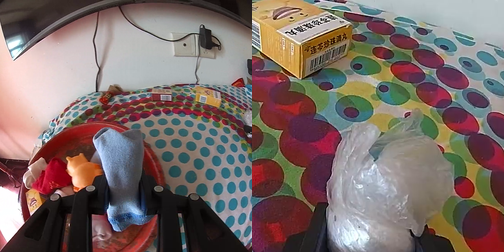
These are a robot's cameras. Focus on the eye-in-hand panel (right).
the plastic bag @ column 382, row 220 camera range ... 94 mm.
the spot at column 262, row 198 camera range ... 125 mm.
the spot at column 262, row 242 camera range ... 110 mm.
the spot at column 421, row 161 camera range ... 102 mm.
the spot at column 304, row 97 camera range ... 178 mm.
